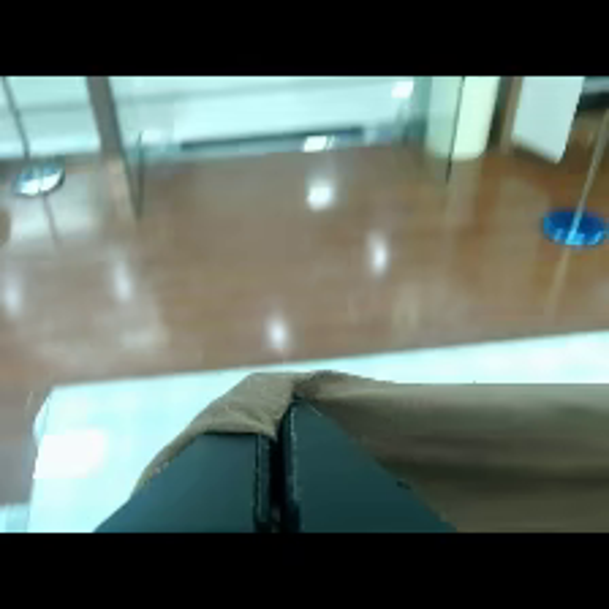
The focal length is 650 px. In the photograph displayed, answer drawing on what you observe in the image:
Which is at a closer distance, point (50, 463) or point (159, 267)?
point (50, 463)

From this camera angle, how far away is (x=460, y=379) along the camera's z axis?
3.113 feet

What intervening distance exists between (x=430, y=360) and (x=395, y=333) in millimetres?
81

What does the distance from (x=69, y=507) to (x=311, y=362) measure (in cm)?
39.9

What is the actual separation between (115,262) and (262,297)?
301 millimetres

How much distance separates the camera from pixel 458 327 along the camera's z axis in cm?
103.8

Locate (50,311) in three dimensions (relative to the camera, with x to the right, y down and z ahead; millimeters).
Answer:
(-401, -7, 1122)

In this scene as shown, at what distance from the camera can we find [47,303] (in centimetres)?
113.9

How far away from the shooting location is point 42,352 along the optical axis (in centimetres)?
104.4

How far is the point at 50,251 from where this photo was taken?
4.129ft

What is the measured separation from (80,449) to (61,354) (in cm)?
21.8

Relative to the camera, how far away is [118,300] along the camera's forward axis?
1.135 meters

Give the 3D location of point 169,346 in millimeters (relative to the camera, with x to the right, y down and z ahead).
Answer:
(-181, 50, 1039)

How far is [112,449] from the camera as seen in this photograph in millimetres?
870

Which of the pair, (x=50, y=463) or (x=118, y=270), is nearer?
(x=50, y=463)

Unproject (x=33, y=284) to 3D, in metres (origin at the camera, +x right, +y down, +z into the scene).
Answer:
(-0.452, -0.056, 1.181)

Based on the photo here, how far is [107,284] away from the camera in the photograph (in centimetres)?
117.2

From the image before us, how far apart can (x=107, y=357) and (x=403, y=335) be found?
46.8cm

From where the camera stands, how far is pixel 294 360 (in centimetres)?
100.3

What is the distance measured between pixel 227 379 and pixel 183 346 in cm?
12.2
